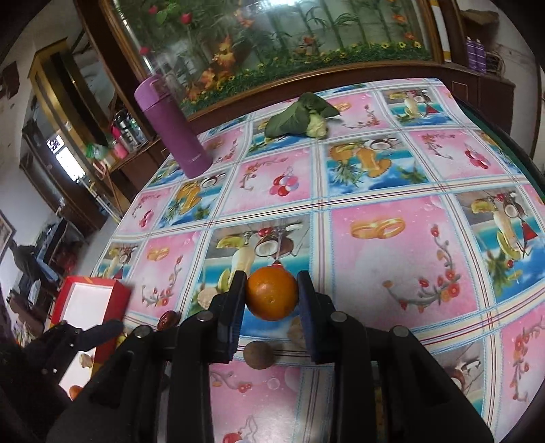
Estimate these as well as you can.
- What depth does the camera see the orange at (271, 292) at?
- 10.5 cm.
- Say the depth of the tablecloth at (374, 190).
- 20.7 cm.
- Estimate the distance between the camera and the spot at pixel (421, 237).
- 15.2 cm.
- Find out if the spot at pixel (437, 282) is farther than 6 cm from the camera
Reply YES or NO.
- YES.
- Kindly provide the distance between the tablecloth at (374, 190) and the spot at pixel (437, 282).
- 12.0 cm.
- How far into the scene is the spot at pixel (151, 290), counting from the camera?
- 23.4 cm.
